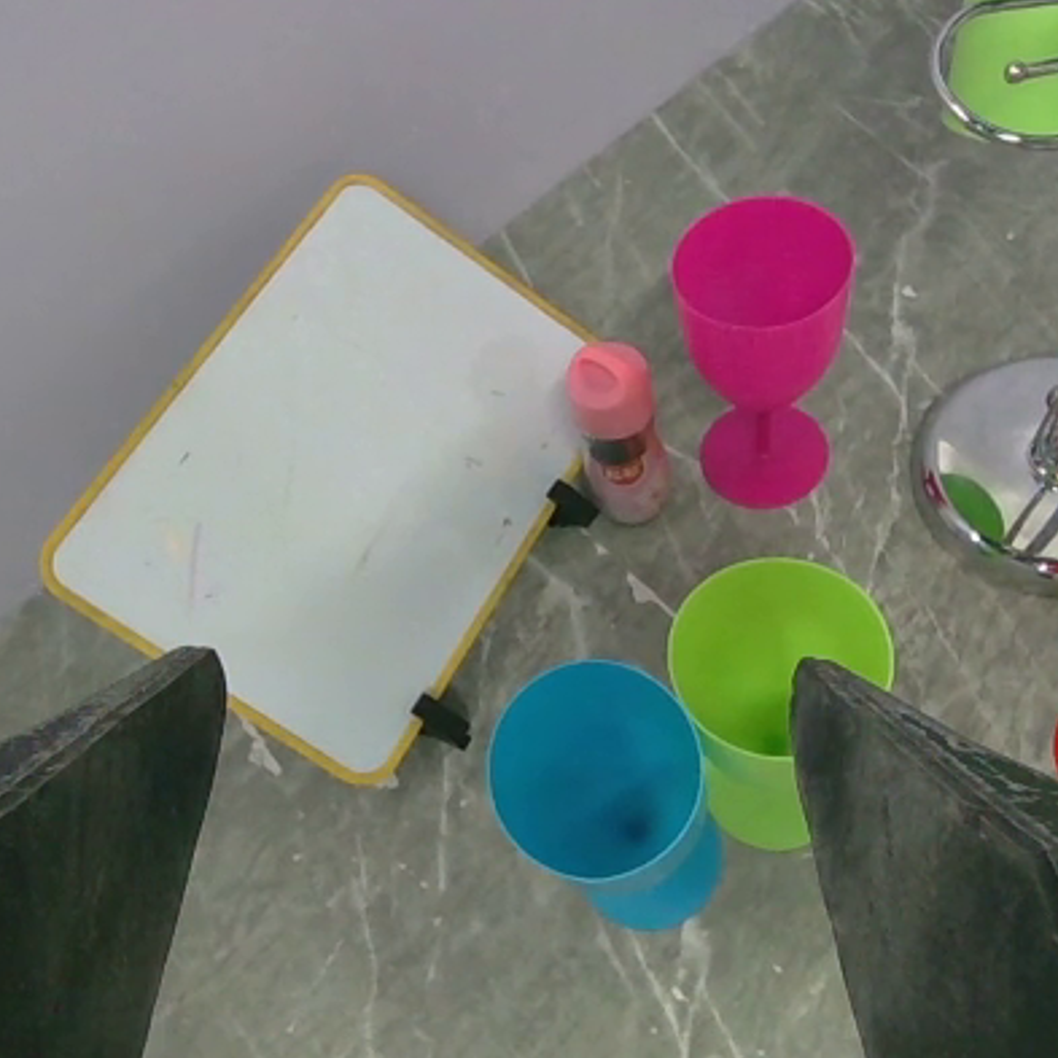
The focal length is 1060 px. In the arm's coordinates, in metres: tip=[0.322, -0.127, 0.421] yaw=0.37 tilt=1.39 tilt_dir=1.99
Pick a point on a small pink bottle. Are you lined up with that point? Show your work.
Small pink bottle: pixel (609, 380)
Going straight down, the gripper lands at: (715, 1005)
Offset right in the image ≈ -0.022 m
Offset up in the image ≈ 0.270 m
Image right, in the arm's axes = (cos(yaw), sin(yaw)) = (cos(0.37), sin(0.37)) = (0.932, 0.362)
Image up, in the arm's axes = (-sin(yaw), cos(yaw)) = (-0.362, 0.932)
Move = offset right × image right + offset up × image up = -0.022 × (0.932, 0.362) + 0.270 × (-0.362, 0.932) = (-0.118, 0.244) m
Target = tip + move = (0.322, -0.127) + (-0.118, 0.244) = (0.204, 0.117) m
Length of the move = √((-0.118)² + 0.244²) = 0.271 m
Lined up (within 0.02 m)? 0.271 ≥ 0.02, so no
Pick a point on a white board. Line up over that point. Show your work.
White board: pixel (321, 512)
Going straight down, the gripper lands at: (715, 1005)
Offset right in the image ≈ -0.186 m
Offset up in the image ≈ 0.239 m
Image right, in the arm's axes = (cos(yaw), sin(yaw)) = (cos(0.37), sin(0.37)) = (0.932, 0.362)
Image up, in the arm's axes = (-sin(yaw), cos(yaw)) = (-0.362, 0.932)
Move = offset right × image right + offset up × image up = -0.186 × (0.932, 0.362) + 0.239 × (-0.362, 0.932) = (-0.260, 0.155) m
Target = tip + move = (0.322, -0.127) + (-0.260, 0.155) = (0.062, 0.028) m
Length of the move = √((-0.260)² + 0.155²) = 0.303 m
Already lined up (within 0.02 m)? 0.303 ≥ 0.02, so no
